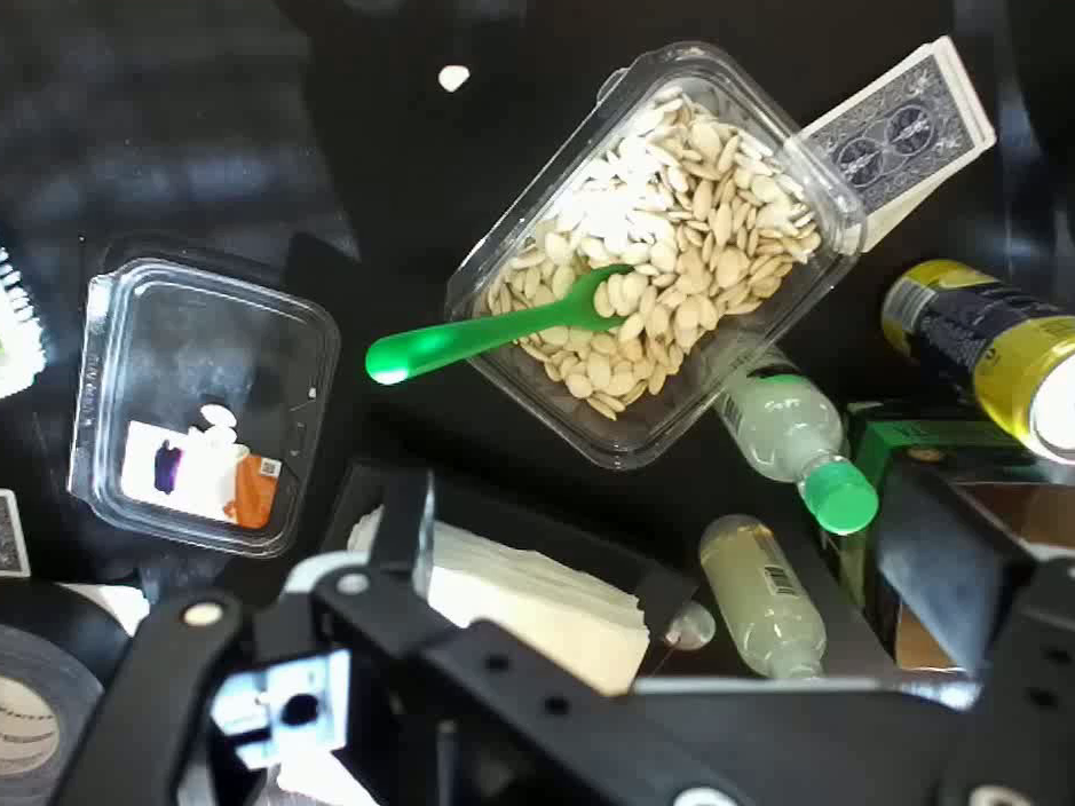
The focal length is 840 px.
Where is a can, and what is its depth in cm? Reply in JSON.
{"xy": [1056, 378], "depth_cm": 34.5}
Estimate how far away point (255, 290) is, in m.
0.468
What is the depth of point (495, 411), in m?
0.503
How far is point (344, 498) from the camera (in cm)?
47.9
